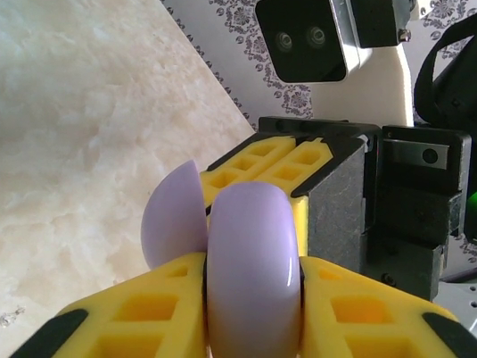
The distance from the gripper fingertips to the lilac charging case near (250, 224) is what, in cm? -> The lilac charging case near (250, 224) is 2.8 centimeters away.
